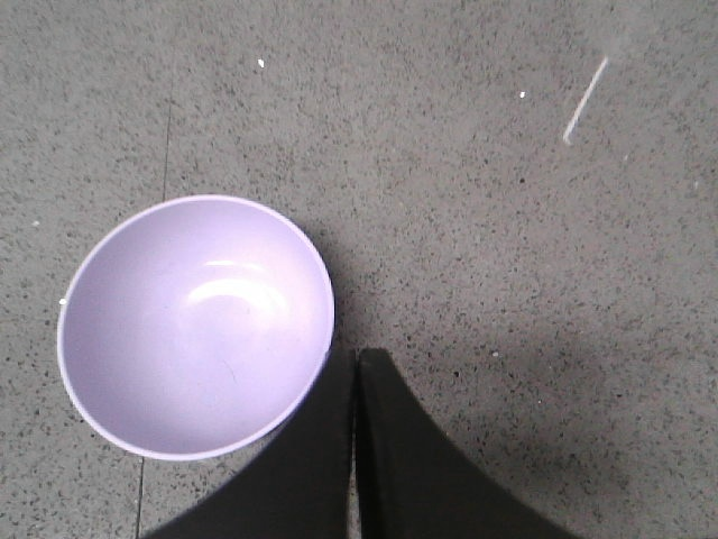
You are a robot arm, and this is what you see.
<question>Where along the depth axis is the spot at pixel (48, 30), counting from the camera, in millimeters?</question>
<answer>It's about 424 mm away.</answer>
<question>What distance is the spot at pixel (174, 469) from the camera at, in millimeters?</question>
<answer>The spot at pixel (174, 469) sits about 297 mm away.</answer>
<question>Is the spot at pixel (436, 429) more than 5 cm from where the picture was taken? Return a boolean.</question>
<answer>true</answer>
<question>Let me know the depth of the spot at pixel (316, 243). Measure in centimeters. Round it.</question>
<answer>Its depth is about 35 cm.</answer>
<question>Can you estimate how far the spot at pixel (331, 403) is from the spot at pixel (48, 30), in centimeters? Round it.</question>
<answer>approx 45 cm</answer>
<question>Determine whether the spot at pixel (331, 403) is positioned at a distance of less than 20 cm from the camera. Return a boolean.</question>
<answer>true</answer>
